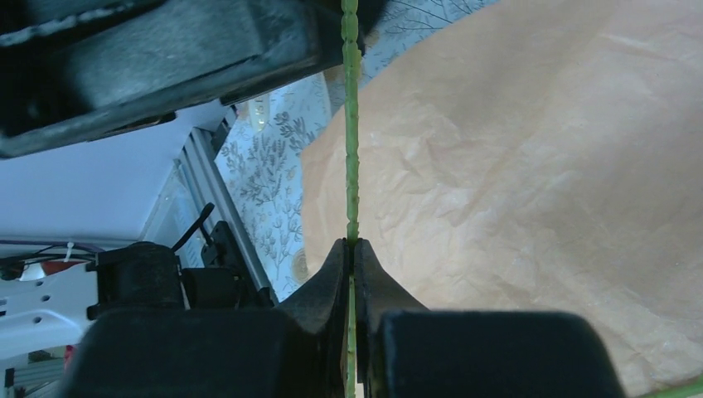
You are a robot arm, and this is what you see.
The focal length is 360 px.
how far away is point (503,177) from the camera in this shot
a: 458 mm
b: 241 mm
b
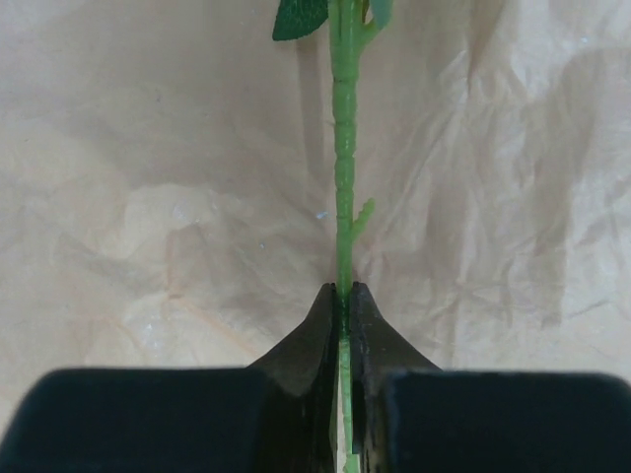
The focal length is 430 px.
how far away is point (541,281) from the camera in this shot
a: 215 mm
b: 128 mm
c: 77 mm
b
